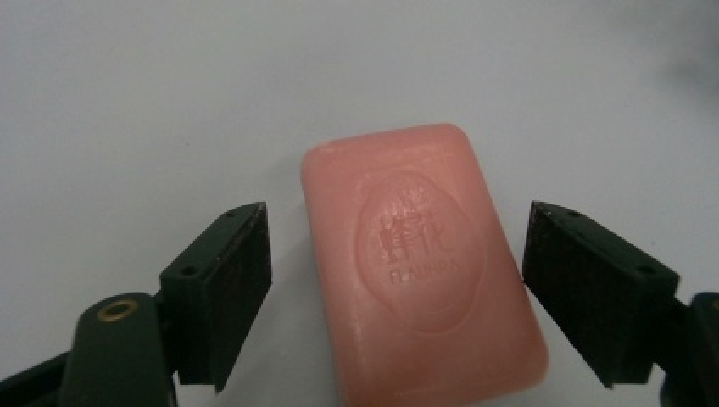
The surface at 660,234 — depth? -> 13.0 centimetres
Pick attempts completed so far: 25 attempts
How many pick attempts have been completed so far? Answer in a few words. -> 25 attempts
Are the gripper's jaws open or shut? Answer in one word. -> Open
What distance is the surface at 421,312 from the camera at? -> 8.9 centimetres
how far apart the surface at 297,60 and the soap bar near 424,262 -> 10.6 centimetres
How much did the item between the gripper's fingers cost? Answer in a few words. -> Can't tell from the photo.
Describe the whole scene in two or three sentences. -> A pink bar of soap with rounded corners and an oval embossed on its face lies on a plain, pale surface. Two dark gripper fingers reach in from the left and right sides, with the bar between them.
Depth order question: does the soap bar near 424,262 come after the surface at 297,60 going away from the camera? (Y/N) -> N
